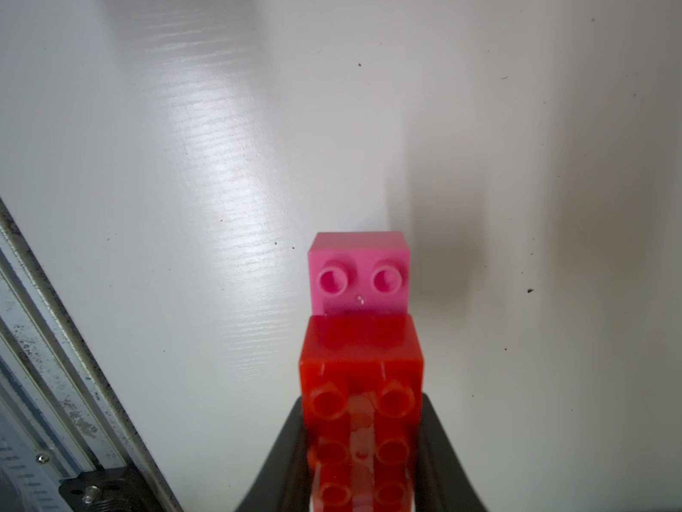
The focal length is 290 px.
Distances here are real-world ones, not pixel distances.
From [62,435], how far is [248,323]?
19.8cm

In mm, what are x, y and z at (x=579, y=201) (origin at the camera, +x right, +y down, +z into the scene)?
(150, -32, 174)

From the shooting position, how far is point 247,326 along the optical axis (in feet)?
0.70

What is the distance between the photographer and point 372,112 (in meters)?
0.16

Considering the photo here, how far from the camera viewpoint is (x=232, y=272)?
7.77 inches

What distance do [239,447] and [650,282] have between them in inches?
13.53

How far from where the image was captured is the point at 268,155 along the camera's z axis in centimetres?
16.9

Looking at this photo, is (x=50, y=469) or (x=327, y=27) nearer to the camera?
(x=327, y=27)

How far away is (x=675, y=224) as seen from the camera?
0.18 metres

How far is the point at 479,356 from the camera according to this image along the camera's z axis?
0.22m

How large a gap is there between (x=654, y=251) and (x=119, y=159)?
344 millimetres

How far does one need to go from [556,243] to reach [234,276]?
0.22m

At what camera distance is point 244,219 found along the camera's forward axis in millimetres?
183

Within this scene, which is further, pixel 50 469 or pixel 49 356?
pixel 50 469

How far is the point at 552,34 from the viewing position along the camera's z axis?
0.470 feet

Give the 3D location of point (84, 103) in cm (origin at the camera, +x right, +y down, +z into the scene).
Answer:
(-14.0, -7.7, 16.2)

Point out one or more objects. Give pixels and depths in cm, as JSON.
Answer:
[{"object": "red brick", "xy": [360, 368], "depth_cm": 7.4}]

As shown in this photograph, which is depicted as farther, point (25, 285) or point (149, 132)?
point (25, 285)
